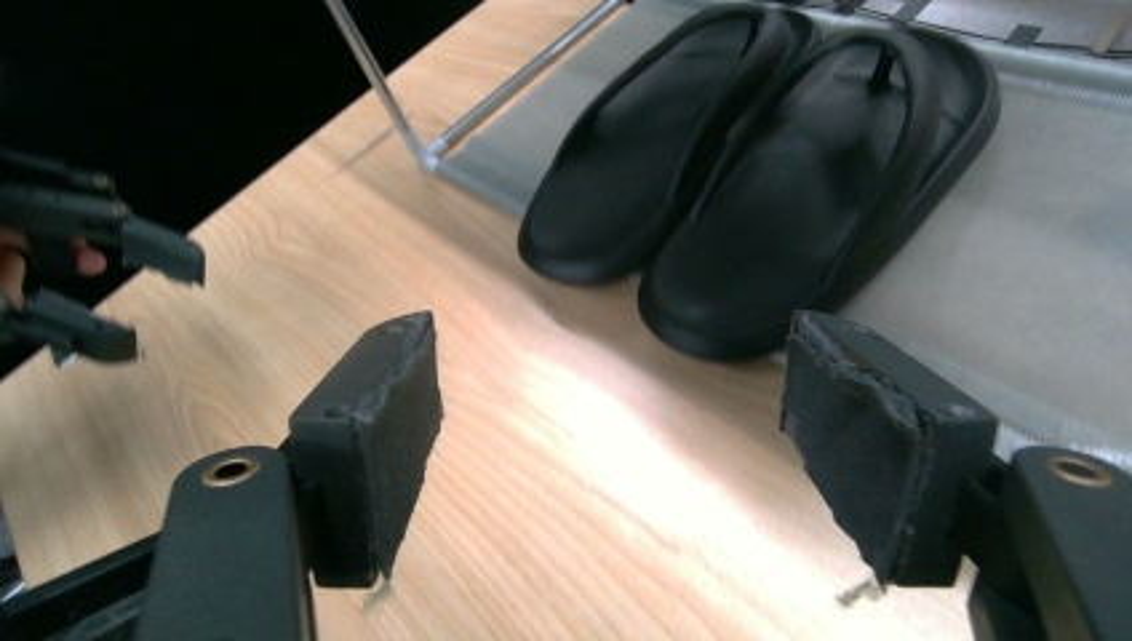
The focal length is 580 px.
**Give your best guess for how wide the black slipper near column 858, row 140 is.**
0.107 m

